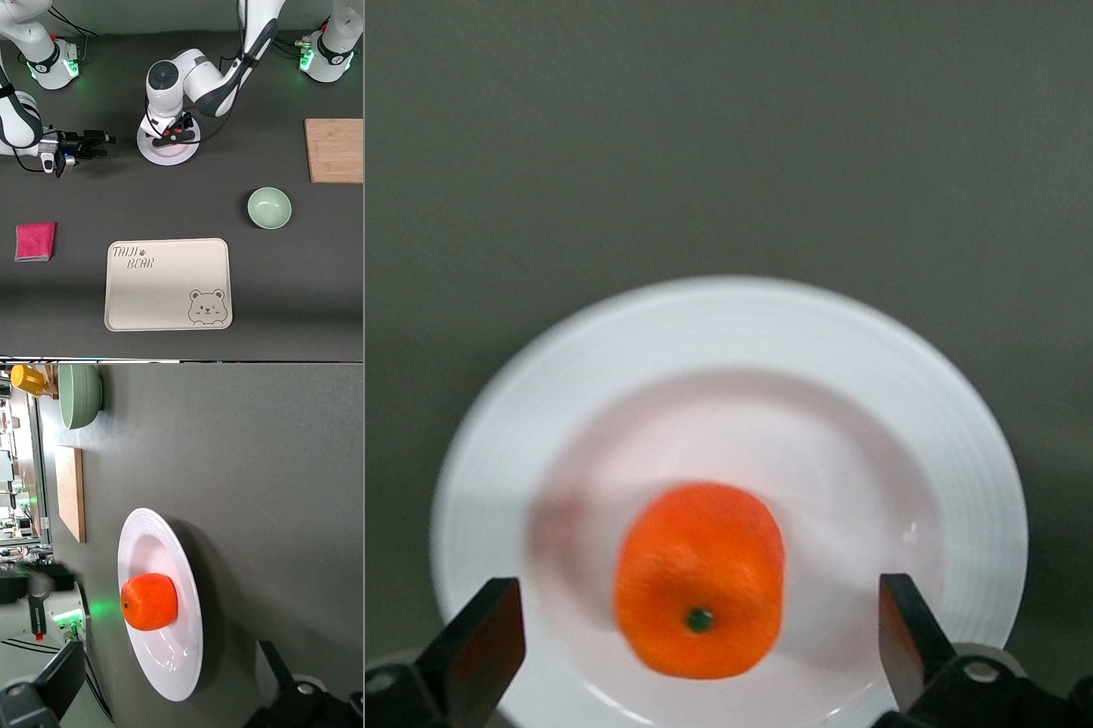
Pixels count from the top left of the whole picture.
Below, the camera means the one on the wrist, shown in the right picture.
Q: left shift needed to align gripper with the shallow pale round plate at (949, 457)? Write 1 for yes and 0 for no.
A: 0
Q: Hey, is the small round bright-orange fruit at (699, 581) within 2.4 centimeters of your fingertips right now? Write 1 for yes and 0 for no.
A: 0
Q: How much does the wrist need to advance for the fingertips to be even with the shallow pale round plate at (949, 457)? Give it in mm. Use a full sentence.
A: Along where the gripper points, the separation between its tips and the shallow pale round plate at (949, 457) is 74 millimeters.
